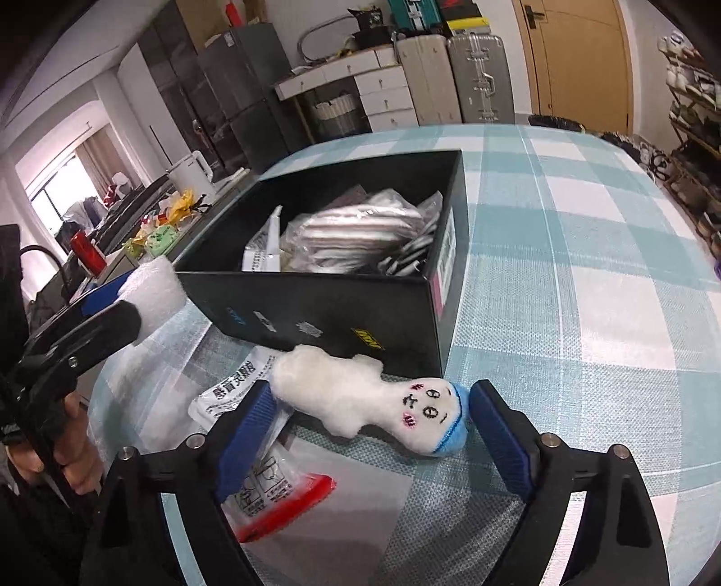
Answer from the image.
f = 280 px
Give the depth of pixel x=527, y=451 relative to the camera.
6.3 centimetres
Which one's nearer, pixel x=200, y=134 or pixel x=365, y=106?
Pixel x=365, y=106
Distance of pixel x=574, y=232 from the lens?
17.5 centimetres
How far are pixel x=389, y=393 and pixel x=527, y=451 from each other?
6.1 centimetres
